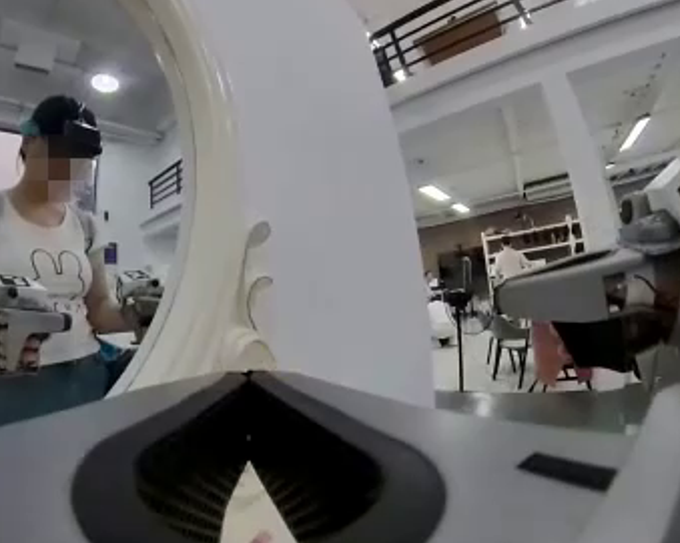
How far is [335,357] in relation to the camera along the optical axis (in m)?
0.513

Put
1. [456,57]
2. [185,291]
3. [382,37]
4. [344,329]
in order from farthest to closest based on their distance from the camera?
1. [382,37]
2. [456,57]
3. [344,329]
4. [185,291]

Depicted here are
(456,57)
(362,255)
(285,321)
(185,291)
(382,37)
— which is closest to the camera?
(185,291)

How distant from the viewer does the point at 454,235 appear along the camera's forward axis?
21.261ft

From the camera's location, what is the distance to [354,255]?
0.594 meters

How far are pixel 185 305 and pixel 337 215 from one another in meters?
0.358

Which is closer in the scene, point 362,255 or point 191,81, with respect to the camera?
point 191,81

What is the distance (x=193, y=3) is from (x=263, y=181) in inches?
10.31

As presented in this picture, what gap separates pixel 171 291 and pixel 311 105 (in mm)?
450

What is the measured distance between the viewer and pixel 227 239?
0.292 metres

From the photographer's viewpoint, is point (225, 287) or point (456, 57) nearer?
point (225, 287)

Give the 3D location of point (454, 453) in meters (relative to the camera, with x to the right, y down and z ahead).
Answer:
(0.027, 0.040, 0.066)

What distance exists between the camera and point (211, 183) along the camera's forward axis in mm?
290

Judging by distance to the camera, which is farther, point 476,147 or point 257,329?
point 476,147

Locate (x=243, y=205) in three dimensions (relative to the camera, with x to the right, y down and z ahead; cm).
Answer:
(-10.4, -7.2, 31.6)

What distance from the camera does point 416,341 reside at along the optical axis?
0.881 meters

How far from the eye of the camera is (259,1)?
0.420 meters

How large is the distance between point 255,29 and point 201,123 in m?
0.272

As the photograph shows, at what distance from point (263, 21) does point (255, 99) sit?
0.678 feet

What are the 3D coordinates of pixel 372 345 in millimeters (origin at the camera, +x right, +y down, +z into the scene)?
(66, 148, 631)

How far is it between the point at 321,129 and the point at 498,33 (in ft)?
11.170

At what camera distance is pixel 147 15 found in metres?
0.234

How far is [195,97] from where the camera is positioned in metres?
0.280
